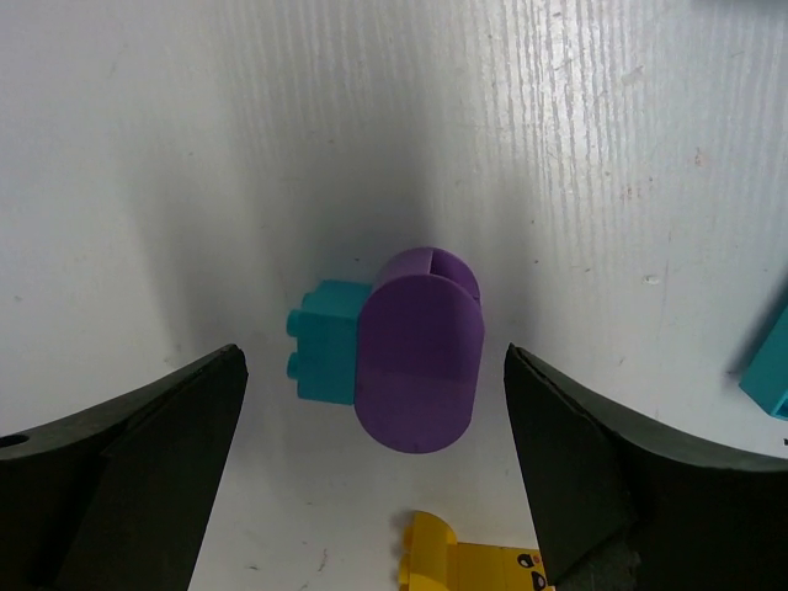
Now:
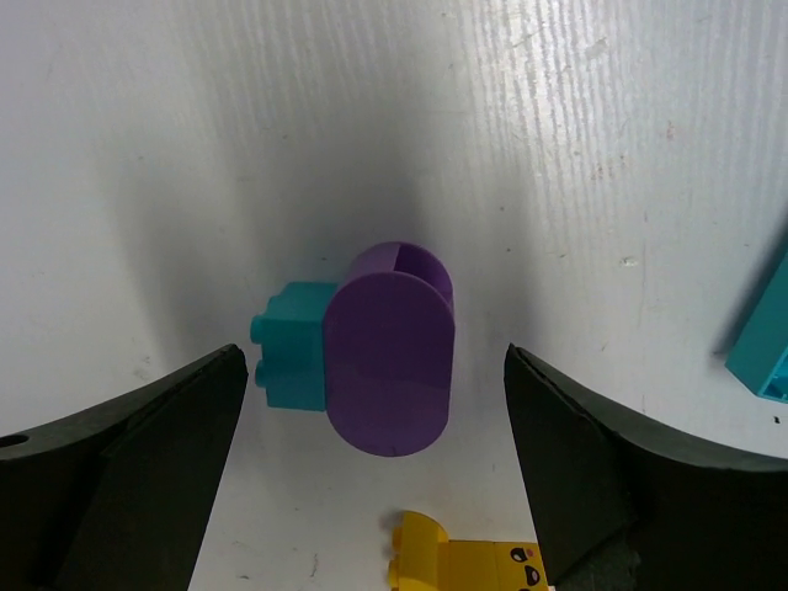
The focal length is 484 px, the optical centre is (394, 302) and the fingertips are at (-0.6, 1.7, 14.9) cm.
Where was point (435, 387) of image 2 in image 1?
[463, 386]
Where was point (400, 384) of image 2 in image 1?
[429, 382]
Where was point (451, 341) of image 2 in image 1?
[480, 344]
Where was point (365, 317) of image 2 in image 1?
[399, 315]
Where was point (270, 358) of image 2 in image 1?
[304, 351]
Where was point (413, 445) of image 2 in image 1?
[435, 442]
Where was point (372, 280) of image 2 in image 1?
[408, 281]
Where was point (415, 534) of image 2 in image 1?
[426, 534]
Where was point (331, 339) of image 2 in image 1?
[365, 335]
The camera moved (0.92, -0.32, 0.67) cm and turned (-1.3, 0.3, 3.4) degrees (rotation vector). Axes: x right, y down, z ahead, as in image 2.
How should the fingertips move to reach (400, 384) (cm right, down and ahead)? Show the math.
Same point in image 1: (429, 382)
Lens distortion: small
Corrected for the turn = (429, 382) rotated by (1.3, -0.3, -3.4) degrees = (431, 369)
Parallax in x = 431 - 400 = 31 px
Pixels from centre = 431 - 394 = 37 px
Depth = (focal length × move right - pixels from centre × move ahead) / parallax = (484 × 0.92 - 37 × 0.67) / 31 = (445.28 - 24.79) / 31 = 420.49 / 31 = 13.6 cm
Right of the camera = (x - centre x) × depth / focal length = (400 - 394) × 13.6 / 484 = 0.2 cm
Down from the camera = (y - centre y) × depth / focal length = (384 - 302) × 13.6 / 484 = 2.3 cm
Offset = (right, down, depth) - fingertips = (0.2, 2.3, 13.6) - (-0.6, 1.7, 14.9) = (0.8, 0.6, -1.3) cm
Between the fingers? yes
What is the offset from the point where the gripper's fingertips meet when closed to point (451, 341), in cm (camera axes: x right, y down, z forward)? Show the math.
Same point in image 1: (480, 344)
Lens distortion: small
Corrected for the turn = (480, 344) rotated by (1.3, -0.3, -3.4) degrees = (479, 328)
Parallax in x = 479 - 451 = 28 px
Pixels from centre = 479 - 394 = 85 px
Depth = (focal length × move right - pixels from centre × move ahead) / parallax = (484 × 0.92 - 85 × 0.67) / 28 = (445.28 - 56.95) / 28 = 388.33 / 28 = 13.9 cm
Right of the camera = (x - centre x) × depth / focal length = (451 - 394) × 13.9 / 484 = 1.6 cm
Down from the camera = (y - centre y) × depth / focal length = (341 - 302) × 13.9 / 484 = 1.1 cm
Offset = (right, down, depth) - fingertips = (1.6, 1.1, 13.9) - (-0.6, 1.7, 14.9) = (2.2, -0.6, -1.0) cm
Between the fingers? maybe
